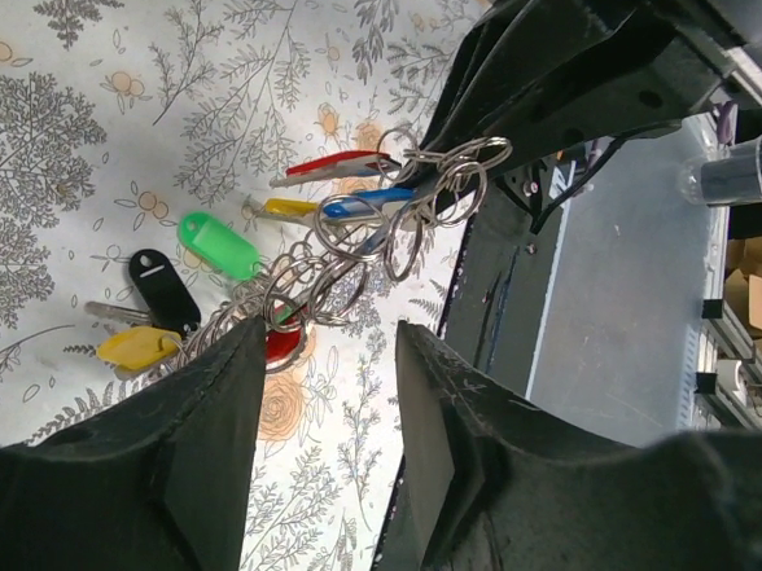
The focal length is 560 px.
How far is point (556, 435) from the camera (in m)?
0.075
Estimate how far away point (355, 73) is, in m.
0.386
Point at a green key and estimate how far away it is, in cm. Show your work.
Location: (213, 241)
Edges: (181, 220), (256, 270)
Size in the image = sqrt((256 - 181)^2 + (270 - 220)^2) = 90 px
True size: about 4.9 cm
Distance from the camera = focal length * true size / size in the image = 560 * 4.9 / 90 = 30.5 cm
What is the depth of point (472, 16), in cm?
48.0
